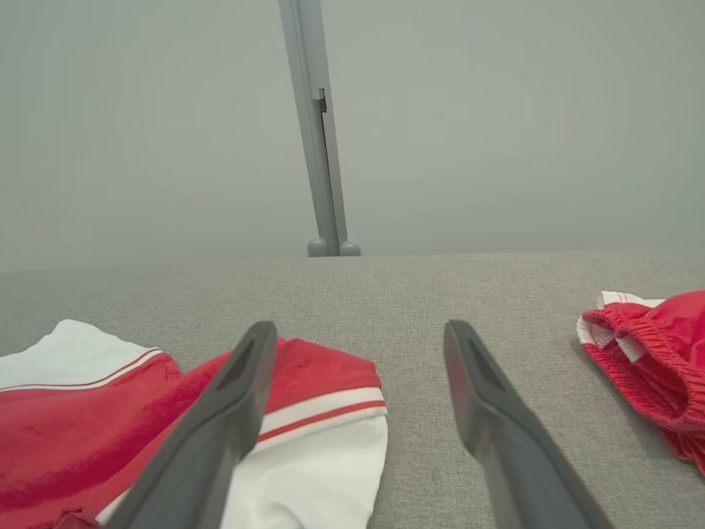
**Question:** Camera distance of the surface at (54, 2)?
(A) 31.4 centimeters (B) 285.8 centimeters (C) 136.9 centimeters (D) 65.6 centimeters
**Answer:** D

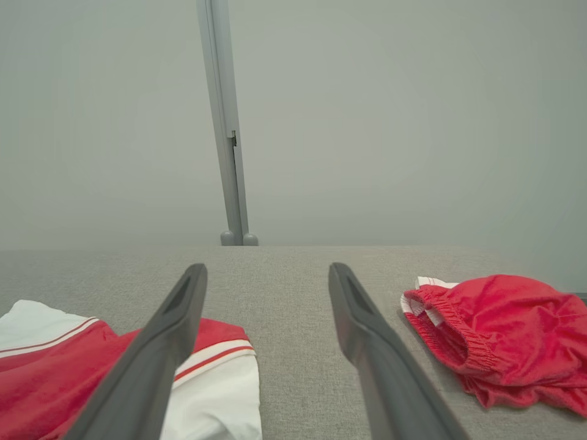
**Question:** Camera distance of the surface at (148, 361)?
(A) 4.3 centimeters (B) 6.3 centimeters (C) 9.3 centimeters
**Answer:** B

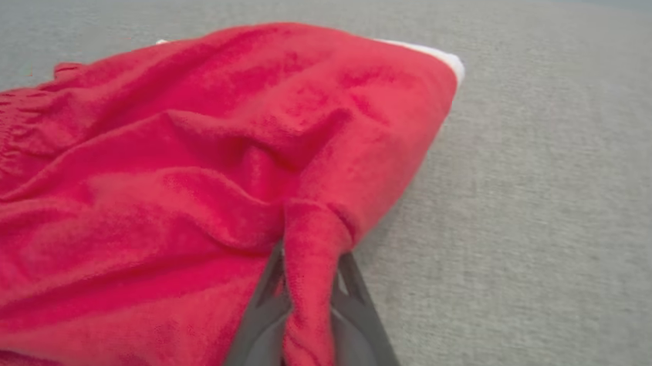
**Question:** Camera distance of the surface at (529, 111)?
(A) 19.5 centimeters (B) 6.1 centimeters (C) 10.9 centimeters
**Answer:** A

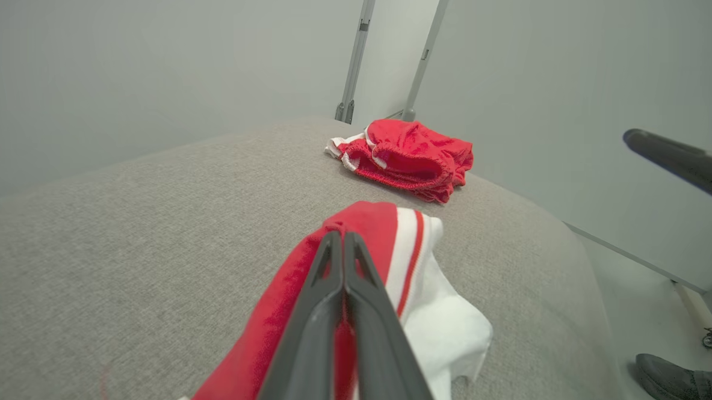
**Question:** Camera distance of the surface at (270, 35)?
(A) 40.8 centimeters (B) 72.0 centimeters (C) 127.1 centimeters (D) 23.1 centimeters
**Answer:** B

